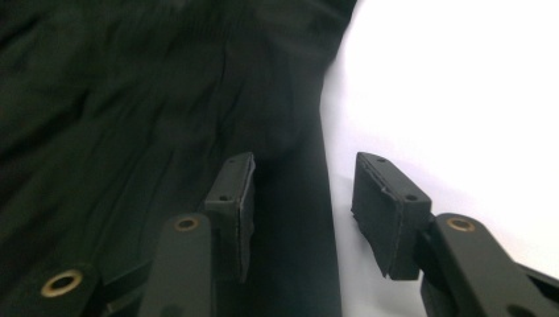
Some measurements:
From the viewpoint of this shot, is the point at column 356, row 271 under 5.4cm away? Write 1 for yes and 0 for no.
0
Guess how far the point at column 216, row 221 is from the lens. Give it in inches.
2.8in
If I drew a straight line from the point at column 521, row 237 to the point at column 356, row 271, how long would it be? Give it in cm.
7.9cm
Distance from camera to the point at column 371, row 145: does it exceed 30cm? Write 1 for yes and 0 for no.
0
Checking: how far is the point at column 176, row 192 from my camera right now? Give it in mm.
133mm
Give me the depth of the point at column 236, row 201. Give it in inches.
2.8in
